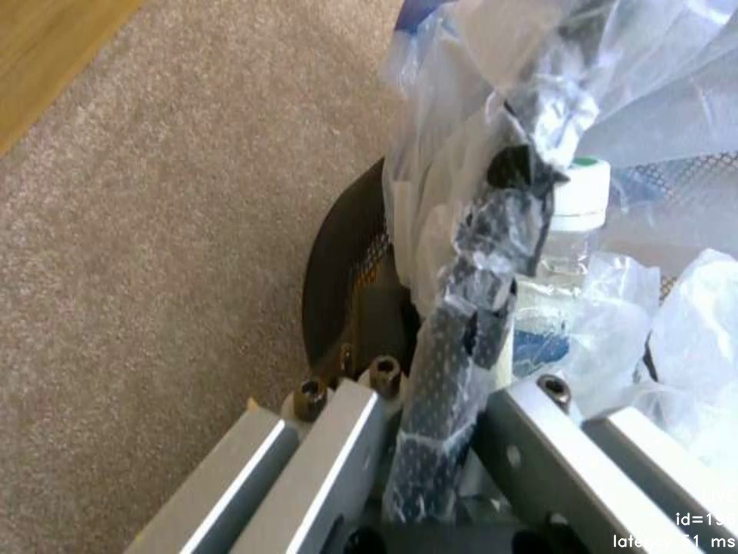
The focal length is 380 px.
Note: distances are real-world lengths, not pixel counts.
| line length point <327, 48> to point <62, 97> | 24.2 cm |
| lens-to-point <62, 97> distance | 30.3 cm |
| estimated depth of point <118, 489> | 27.2 cm |
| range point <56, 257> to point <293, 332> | 18.6 cm |
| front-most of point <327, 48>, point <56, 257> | Point <56, 257> |
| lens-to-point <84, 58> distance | 30.8 cm |
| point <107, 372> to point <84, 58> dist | 19.8 cm |
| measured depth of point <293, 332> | 33.9 cm |
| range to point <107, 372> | 28.2 cm |
